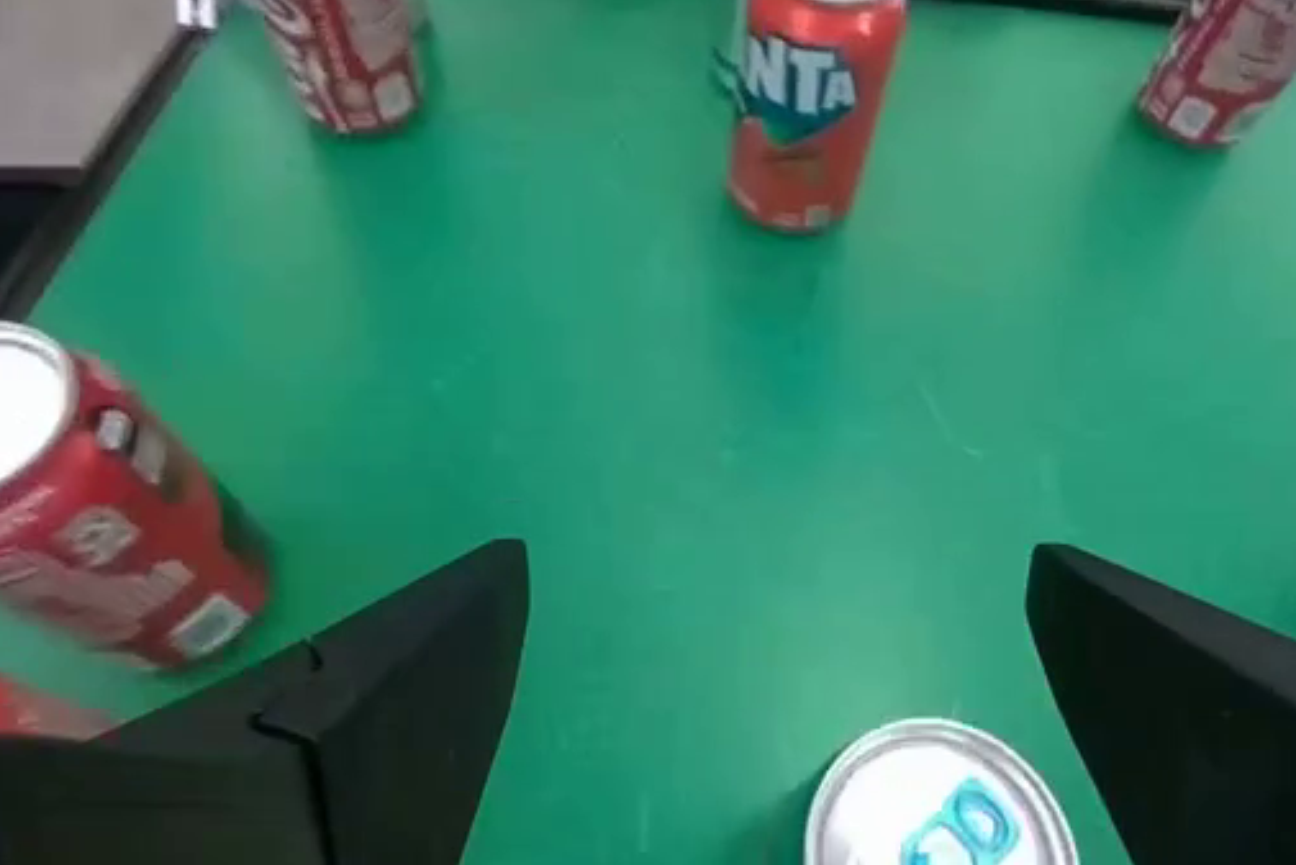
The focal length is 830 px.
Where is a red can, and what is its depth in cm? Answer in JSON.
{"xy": [65, 494], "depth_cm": 20.2}
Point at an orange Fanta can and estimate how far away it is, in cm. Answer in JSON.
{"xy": [804, 85], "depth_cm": 33.6}
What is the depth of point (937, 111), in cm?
46.9
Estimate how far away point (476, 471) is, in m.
0.332
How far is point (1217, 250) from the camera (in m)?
0.430
